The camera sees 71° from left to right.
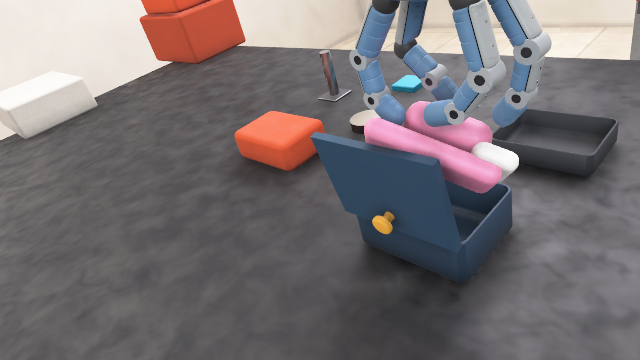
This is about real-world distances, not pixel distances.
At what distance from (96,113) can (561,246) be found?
1154mm

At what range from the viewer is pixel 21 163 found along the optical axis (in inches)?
39.60

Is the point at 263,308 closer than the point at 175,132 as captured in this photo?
Yes

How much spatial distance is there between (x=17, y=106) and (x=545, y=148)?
1.181m

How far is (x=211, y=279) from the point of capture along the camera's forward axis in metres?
0.510

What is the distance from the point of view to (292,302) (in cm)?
44.9

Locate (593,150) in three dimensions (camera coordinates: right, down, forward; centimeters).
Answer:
(32.4, -3.5, 53.0)

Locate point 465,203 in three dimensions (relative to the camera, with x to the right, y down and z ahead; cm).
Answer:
(15.9, 2.6, 49.1)

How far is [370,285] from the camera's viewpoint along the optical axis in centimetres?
44.3

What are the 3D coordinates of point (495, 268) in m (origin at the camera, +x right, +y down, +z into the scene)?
(0.165, 0.083, 0.422)

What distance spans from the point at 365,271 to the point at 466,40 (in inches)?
10.36

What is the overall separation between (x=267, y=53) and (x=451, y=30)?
2.486 metres

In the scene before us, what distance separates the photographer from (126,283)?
1.779 ft

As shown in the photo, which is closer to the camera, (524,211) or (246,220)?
(524,211)

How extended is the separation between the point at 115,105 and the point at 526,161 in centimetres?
106.5

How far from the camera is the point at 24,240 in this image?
0.698 m

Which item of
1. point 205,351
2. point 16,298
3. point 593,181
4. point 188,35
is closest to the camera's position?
point 205,351

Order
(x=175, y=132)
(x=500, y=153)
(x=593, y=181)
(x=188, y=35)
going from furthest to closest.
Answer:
1. (x=188, y=35)
2. (x=175, y=132)
3. (x=593, y=181)
4. (x=500, y=153)

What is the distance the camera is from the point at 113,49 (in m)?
2.580

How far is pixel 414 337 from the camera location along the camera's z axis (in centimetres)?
38.1

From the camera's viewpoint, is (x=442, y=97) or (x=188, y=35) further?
(x=188, y=35)

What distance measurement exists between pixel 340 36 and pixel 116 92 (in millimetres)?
2763

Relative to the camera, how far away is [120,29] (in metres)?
2.582
